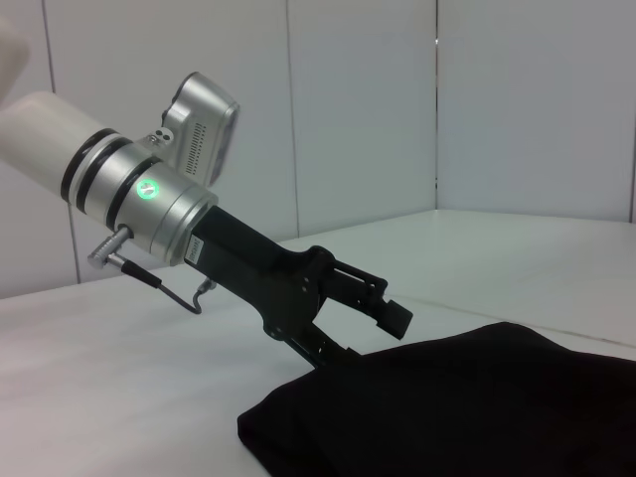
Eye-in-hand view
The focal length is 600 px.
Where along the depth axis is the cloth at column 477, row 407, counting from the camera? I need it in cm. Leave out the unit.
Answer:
39.3
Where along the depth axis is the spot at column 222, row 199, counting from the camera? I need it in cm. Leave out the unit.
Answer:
97.6
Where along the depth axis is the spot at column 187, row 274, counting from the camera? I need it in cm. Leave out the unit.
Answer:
84.0
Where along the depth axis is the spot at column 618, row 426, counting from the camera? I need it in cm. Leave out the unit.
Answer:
36.4
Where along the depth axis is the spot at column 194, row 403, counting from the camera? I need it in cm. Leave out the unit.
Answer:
43.2
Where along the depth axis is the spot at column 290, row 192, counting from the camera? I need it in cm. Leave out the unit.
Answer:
107.0
